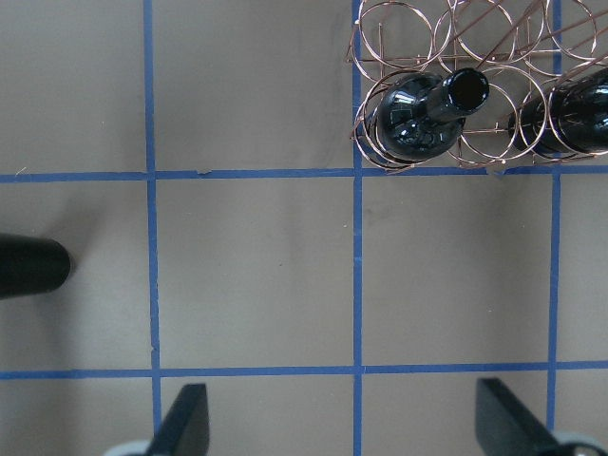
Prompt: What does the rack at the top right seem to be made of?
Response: Copper-coloured metal wire

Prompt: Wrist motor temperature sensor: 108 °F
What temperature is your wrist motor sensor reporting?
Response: My wrist motor sensor is reporting 108 °F.

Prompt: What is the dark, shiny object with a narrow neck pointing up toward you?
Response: It is a dark bottle.

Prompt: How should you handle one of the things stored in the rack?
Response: Grip firmly but gently, lift slowly

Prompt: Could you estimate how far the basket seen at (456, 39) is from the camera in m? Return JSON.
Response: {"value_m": 0.515}

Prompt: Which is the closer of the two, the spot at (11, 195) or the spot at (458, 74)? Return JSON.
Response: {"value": "spot at (458, 74)"}

